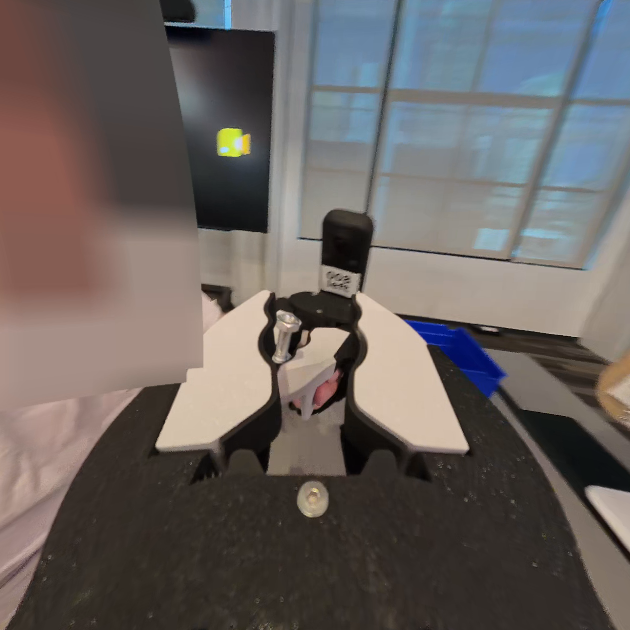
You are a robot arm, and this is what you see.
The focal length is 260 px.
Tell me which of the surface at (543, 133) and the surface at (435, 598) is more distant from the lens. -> the surface at (543, 133)
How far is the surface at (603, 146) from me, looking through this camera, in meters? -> roughly 2.32 m
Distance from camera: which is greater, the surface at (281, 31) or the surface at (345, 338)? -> the surface at (281, 31)
